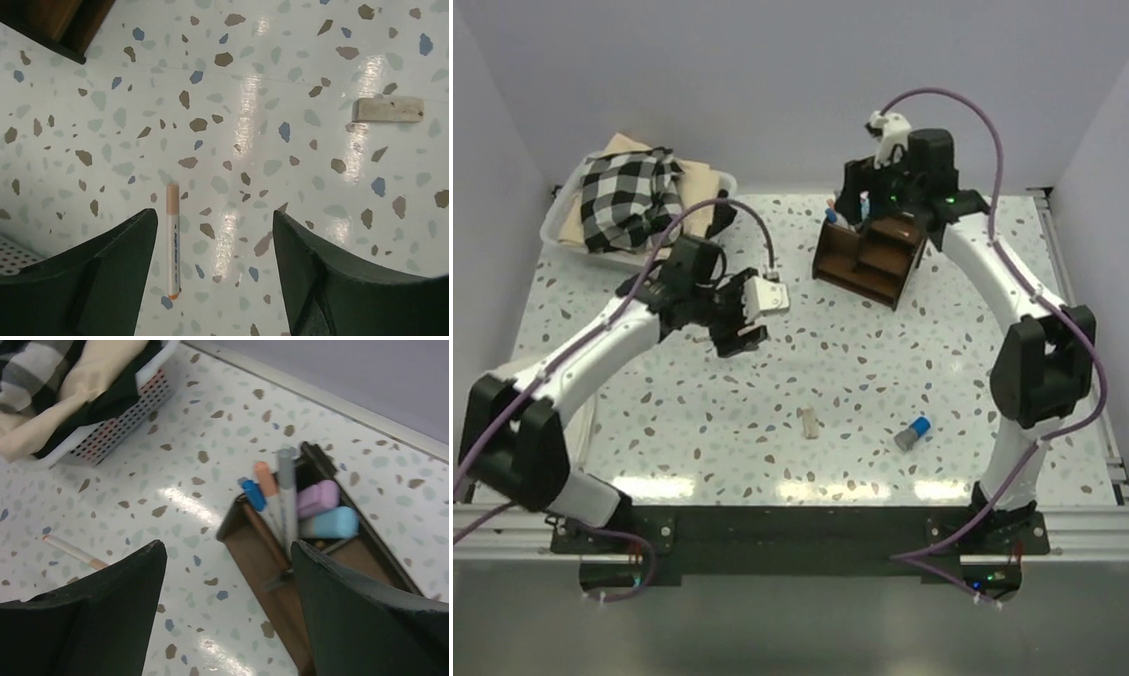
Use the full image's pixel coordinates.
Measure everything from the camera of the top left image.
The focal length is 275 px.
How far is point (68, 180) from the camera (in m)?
0.315
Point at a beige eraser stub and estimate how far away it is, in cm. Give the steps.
Position in the image: (387, 111)
Edges: (387, 123), (388, 96)
Size in pixels = sqrt((388 - 387)^2 + (123 - 96)^2) = 27 px
True size: about 2.5 cm
Depth = focal length * true size / size in pixels = 275 * 2.5 / 27 = 25.5 cm
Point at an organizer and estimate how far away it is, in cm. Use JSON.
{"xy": [61, 24], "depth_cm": 25.9}
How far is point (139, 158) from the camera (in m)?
0.299
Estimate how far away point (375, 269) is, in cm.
7.3
